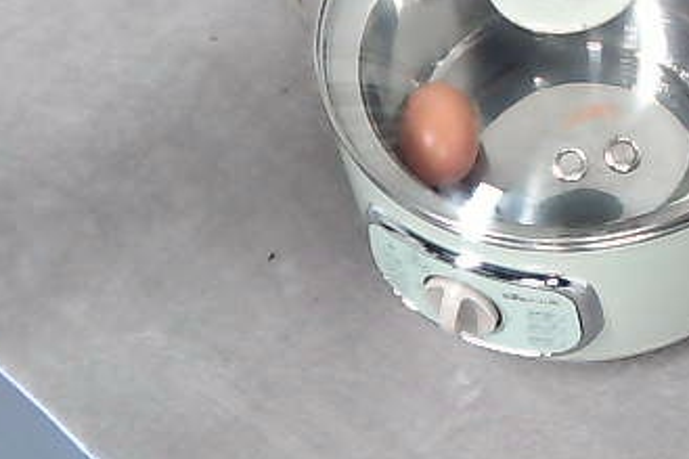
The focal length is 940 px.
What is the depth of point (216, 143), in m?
0.603
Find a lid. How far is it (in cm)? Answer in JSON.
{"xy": [576, 55], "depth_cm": 53.7}
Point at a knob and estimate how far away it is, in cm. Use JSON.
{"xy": [465, 313], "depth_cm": 43.7}
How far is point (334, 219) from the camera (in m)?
0.569
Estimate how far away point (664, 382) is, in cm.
50.0
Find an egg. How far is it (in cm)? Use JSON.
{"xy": [438, 128], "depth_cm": 47.6}
